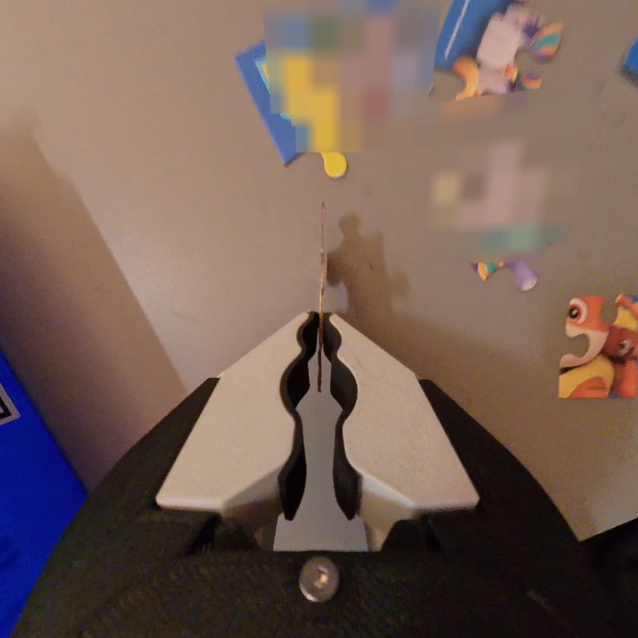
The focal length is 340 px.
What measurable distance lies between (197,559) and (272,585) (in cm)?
1.3

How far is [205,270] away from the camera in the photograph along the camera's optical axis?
18.8 centimetres

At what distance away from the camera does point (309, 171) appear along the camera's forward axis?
0.616ft

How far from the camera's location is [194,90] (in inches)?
7.31

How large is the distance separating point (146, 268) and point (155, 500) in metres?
0.152

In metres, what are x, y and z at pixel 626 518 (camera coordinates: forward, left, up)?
(0.195, -0.192, -0.126)

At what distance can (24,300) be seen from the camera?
186 mm

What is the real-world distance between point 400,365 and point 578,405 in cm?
16.3

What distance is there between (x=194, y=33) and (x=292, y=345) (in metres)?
0.176

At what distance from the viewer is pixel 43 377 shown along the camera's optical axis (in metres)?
0.187

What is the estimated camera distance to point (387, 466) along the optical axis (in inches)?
2.69

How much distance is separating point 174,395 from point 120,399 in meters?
0.030

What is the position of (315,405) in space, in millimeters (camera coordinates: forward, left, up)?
(190, 2, -52)

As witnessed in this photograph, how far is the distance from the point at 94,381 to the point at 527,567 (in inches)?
8.30

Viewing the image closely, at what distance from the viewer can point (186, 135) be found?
0.610 ft

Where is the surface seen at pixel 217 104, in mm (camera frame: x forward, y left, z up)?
(186, 52, 108)

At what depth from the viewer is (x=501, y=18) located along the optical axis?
0.188m

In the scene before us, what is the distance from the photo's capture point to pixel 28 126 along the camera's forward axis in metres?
0.184
